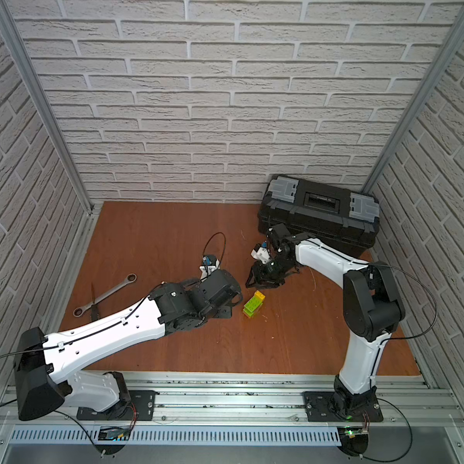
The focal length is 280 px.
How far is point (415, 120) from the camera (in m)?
0.916
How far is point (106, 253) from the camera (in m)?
1.087
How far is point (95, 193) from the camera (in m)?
1.212
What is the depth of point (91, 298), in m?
0.950
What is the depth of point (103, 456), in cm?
69.1
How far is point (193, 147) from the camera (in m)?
1.046
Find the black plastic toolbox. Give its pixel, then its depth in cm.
(290, 207), 99.8 cm
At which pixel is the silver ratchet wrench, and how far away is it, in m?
(84, 308), 0.929 m
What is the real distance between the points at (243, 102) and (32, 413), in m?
0.937
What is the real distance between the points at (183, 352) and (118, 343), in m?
0.443
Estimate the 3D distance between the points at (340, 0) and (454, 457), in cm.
118.4
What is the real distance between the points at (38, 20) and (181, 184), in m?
0.655
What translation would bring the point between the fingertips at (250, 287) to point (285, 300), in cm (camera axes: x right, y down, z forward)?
12.6, 5.2, 3.6
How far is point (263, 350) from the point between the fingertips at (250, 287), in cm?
19.4
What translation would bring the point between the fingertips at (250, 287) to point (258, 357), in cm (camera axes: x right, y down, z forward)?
1.1, 19.5, -8.0
